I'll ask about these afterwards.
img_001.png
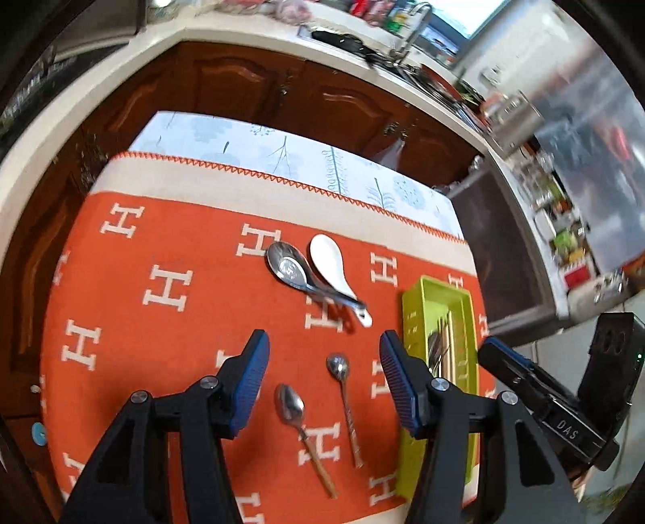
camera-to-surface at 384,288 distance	33.4 cm
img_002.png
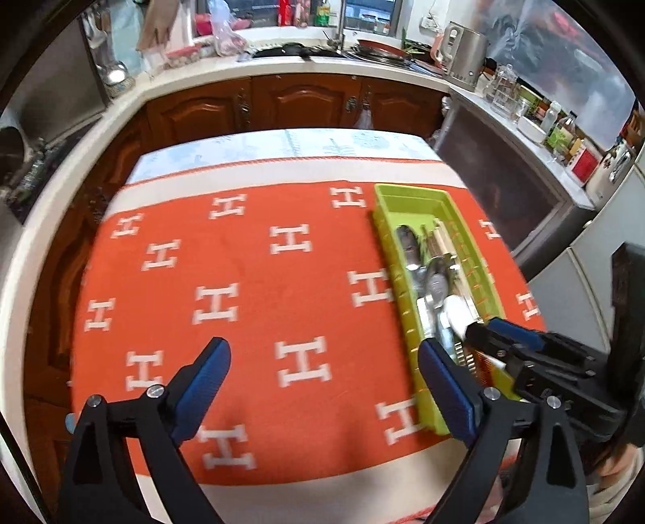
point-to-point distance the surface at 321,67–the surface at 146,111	58.3 cm
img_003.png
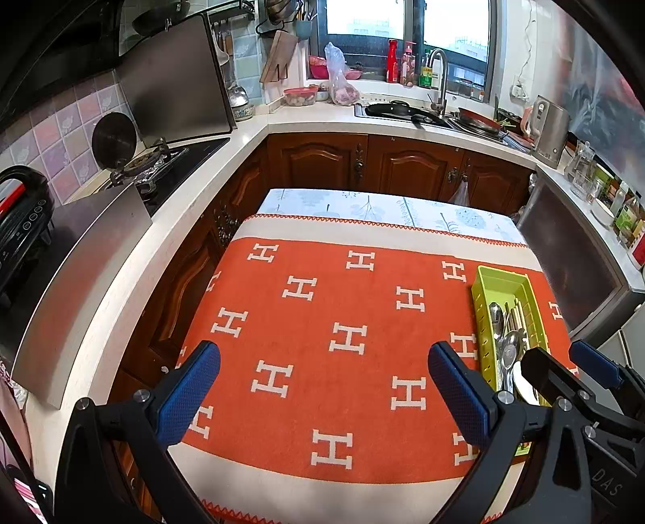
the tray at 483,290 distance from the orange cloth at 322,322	25.4 cm
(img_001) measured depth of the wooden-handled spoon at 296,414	21.2 cm
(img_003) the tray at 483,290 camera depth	32.3 cm
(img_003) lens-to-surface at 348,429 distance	25.1 cm
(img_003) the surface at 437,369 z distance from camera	9.7 cm
